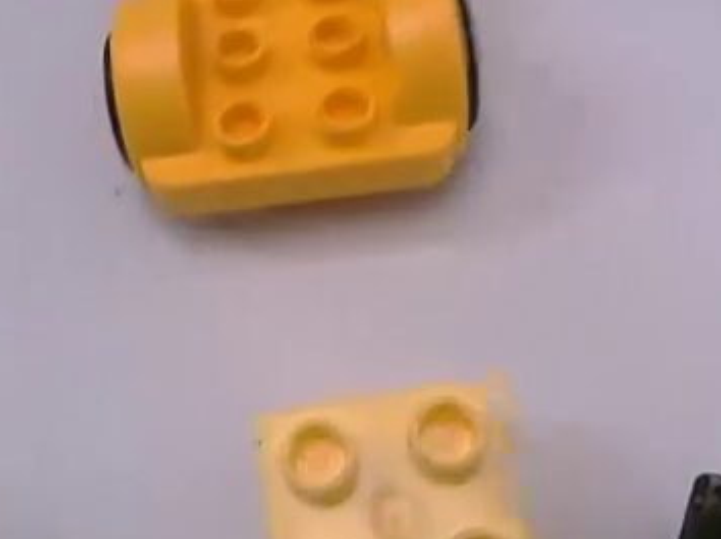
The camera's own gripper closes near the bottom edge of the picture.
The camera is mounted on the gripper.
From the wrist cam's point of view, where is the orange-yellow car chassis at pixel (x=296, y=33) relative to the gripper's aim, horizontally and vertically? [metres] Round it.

0.00 m left, then 0.04 m up

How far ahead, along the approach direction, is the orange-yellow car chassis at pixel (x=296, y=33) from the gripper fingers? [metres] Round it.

0.07 m

